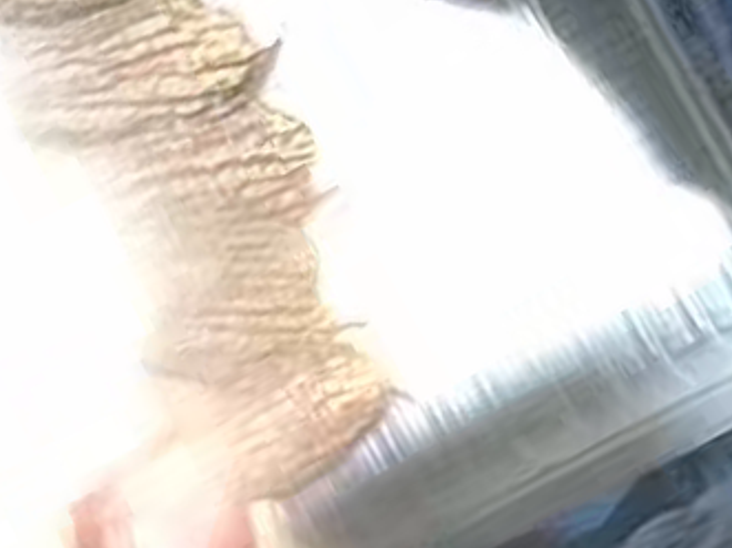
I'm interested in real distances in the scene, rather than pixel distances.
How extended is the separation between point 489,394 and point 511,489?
0.094 feet

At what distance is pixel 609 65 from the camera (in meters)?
0.408

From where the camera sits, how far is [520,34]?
412 millimetres

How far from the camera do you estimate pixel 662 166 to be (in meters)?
0.410

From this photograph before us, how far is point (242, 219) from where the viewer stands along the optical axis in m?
0.353

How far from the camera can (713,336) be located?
0.393m

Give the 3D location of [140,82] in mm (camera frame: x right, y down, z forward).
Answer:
(-55, -47, 346)

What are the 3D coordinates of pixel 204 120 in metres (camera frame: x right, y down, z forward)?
(-0.040, -0.038, 0.354)

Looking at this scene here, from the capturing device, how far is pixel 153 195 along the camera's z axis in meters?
0.346

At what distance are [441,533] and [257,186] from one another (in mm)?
98

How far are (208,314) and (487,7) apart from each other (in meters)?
0.131

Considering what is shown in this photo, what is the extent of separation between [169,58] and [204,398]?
83 mm

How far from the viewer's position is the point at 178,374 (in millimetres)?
339

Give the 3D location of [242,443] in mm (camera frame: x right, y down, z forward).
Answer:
(-29, 39, 335)

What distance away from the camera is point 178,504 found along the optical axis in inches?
12.85

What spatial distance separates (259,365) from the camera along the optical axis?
13.50 inches
